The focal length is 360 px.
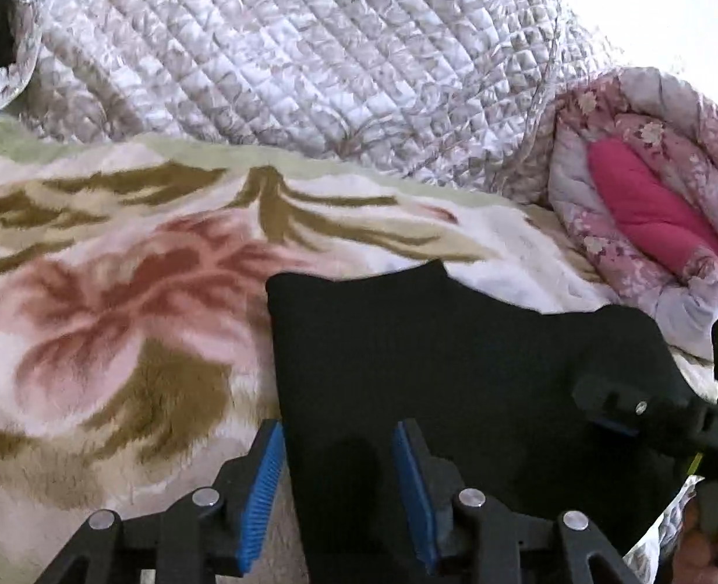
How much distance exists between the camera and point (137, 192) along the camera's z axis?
264 millimetres

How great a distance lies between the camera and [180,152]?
0.33 metres

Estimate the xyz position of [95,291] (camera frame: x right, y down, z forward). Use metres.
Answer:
(-0.164, -0.005, 0.181)

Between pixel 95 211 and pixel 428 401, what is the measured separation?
0.904ft

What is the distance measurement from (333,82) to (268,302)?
14.06 inches

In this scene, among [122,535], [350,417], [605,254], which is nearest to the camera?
[122,535]

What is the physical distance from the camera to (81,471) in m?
0.10

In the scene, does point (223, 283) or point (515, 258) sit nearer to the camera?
point (223, 283)

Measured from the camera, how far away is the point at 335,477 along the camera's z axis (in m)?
0.12

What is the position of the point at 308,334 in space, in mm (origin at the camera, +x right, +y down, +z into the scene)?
(-25, 21, 177)

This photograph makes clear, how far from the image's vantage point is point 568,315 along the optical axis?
284 millimetres

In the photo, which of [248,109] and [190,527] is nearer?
[190,527]

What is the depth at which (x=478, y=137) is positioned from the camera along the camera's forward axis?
0.51m

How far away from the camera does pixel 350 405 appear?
150mm

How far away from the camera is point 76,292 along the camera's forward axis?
17.5 centimetres

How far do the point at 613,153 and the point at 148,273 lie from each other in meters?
0.63

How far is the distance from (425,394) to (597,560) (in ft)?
0.40

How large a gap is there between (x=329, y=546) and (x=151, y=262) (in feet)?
0.63

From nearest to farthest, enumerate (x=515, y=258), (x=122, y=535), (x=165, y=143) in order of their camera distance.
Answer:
1. (x=122, y=535)
2. (x=165, y=143)
3. (x=515, y=258)

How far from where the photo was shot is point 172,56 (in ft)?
1.08

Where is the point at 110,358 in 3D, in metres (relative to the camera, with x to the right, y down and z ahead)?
(-0.123, 0.030, 0.144)

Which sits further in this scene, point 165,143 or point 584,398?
point 165,143

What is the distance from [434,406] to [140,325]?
156mm
